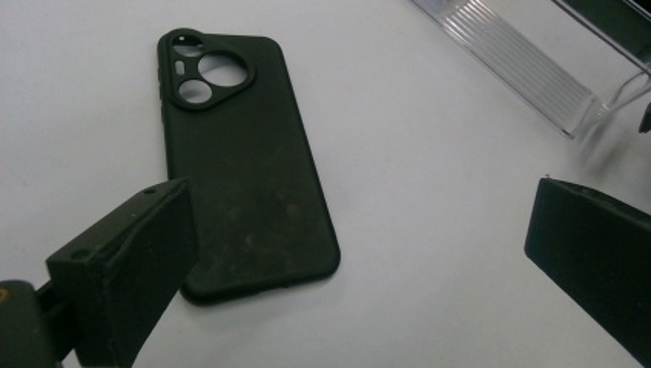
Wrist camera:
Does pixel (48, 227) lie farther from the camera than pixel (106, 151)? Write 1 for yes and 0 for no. 0
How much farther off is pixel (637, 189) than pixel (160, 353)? approximately 150 millimeters
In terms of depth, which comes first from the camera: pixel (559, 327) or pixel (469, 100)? pixel (559, 327)
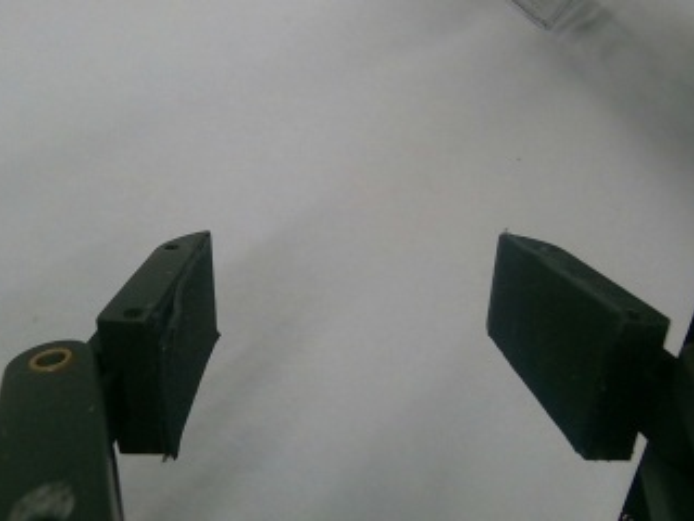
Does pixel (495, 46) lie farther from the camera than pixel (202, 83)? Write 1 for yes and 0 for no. 1
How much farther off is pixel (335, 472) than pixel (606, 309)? approximately 73 millimeters
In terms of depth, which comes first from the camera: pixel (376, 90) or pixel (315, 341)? pixel (315, 341)
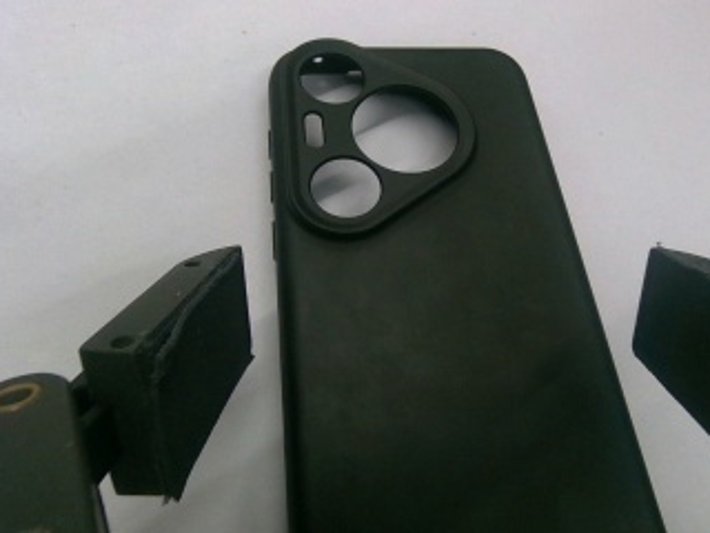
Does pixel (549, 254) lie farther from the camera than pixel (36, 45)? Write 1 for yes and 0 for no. 0
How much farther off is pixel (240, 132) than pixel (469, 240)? approximately 22 millimeters
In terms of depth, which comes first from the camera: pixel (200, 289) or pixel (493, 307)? pixel (200, 289)
